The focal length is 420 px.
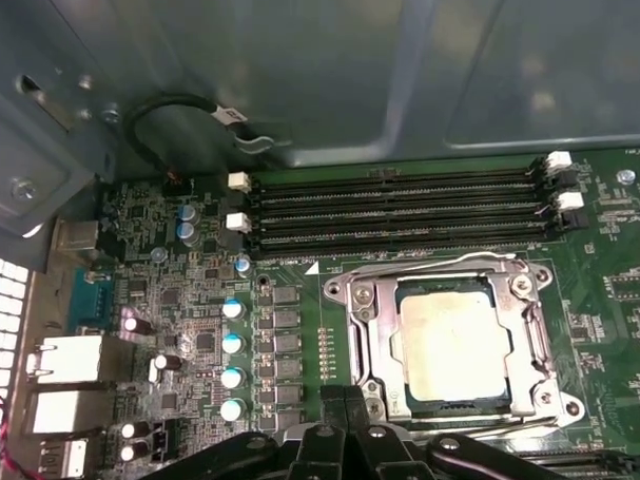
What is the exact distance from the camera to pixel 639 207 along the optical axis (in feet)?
0.651

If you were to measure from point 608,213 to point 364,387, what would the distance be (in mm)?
142

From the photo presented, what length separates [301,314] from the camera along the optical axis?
0.186 meters

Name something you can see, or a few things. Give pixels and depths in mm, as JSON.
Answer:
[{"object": "metal-framed socket", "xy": [368, 331], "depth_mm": 178}, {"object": "cpu", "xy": [452, 346], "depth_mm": 172}]

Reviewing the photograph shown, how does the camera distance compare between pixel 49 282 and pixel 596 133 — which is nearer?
pixel 49 282

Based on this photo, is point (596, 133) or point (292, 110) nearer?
point (292, 110)

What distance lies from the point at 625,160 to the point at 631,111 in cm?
3.2

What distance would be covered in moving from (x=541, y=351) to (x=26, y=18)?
0.216m

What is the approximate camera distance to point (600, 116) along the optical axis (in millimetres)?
187

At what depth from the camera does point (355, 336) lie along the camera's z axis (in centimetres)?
17.9

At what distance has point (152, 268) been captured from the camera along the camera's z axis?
0.196 m

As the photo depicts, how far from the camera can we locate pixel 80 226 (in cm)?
17.6

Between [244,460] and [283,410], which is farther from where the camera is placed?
[283,410]

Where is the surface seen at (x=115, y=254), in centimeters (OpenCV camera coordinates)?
(-9.4, 0.7, 19.2)

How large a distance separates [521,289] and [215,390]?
0.454 feet

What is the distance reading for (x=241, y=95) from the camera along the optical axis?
0.164 m

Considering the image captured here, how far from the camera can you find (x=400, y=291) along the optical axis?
18.5 centimetres

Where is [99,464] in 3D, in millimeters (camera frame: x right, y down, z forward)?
(-88, 90, 165)
